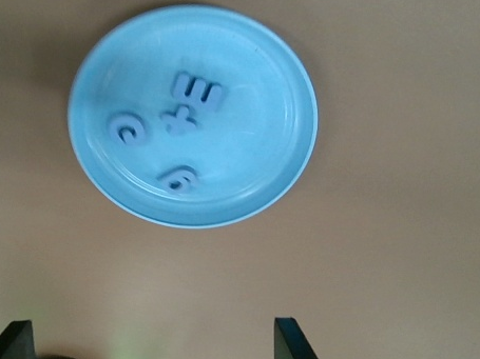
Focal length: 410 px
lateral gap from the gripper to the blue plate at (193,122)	2.3 centimetres to the right
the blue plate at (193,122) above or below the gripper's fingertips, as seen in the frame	above
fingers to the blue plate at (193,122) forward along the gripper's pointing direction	18.3 centimetres
